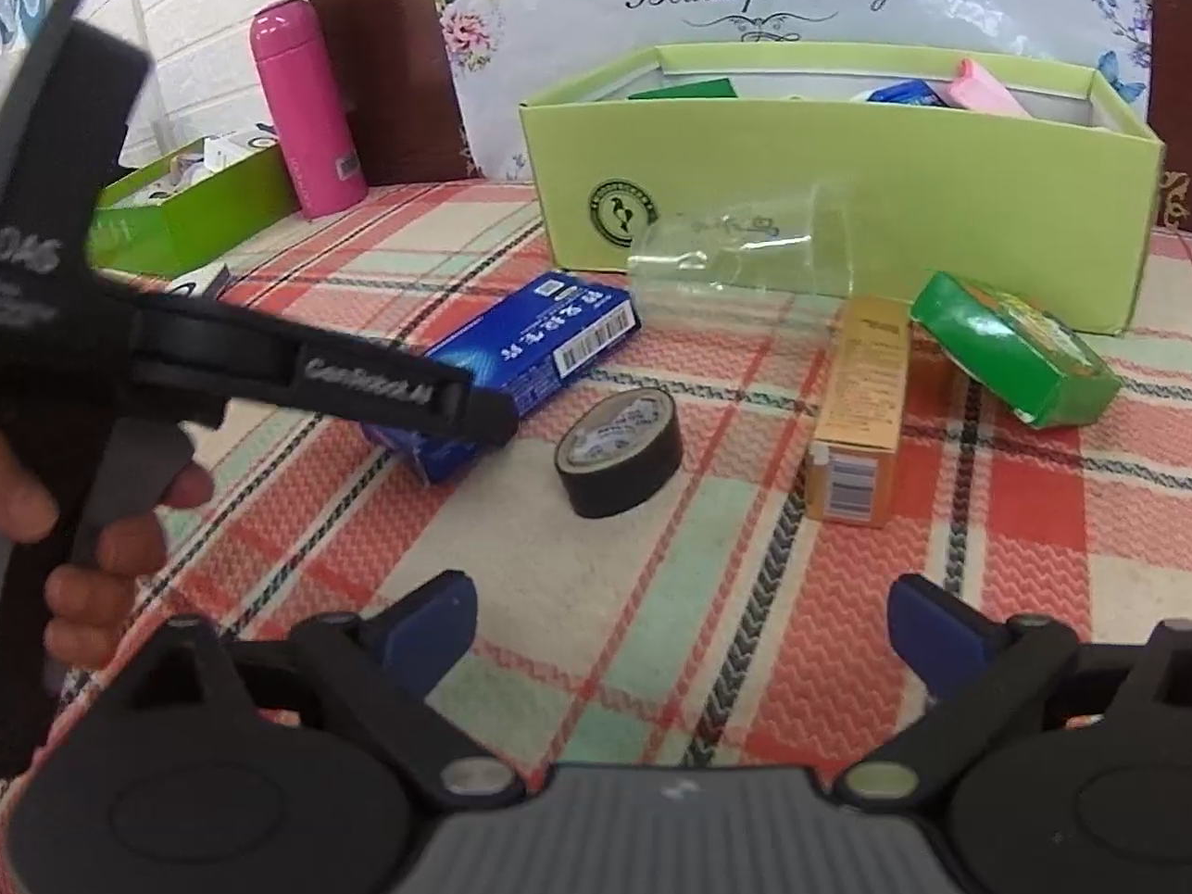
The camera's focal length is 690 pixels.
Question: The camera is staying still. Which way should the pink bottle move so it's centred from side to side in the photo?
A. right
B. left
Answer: A.

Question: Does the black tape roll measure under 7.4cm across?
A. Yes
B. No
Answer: A.

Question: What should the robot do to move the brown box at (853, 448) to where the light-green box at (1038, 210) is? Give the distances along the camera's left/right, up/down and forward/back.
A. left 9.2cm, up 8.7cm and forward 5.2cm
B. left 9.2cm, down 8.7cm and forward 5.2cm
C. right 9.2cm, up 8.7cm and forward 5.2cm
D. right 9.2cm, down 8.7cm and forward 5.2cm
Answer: C.

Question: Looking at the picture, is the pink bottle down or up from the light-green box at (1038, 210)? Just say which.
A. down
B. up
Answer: B.

